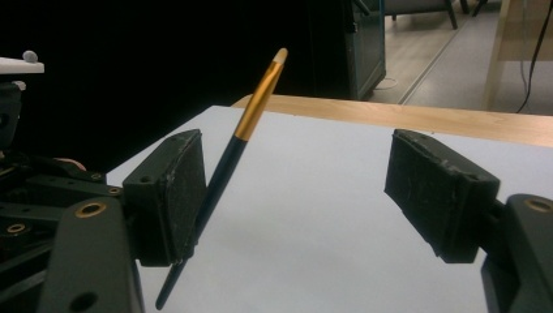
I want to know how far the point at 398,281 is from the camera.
204 millimetres
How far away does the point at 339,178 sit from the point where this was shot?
310 millimetres
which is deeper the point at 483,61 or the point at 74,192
The point at 483,61
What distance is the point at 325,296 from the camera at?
207 millimetres
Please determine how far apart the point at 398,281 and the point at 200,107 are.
1268 millimetres
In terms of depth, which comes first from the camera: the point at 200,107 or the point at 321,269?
The point at 321,269
